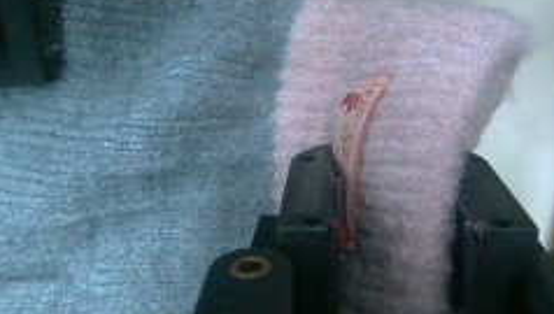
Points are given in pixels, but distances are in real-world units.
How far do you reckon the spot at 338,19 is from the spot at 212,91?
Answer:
0.039 m
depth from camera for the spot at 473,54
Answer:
0.102 m
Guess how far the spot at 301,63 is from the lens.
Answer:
0.132 m
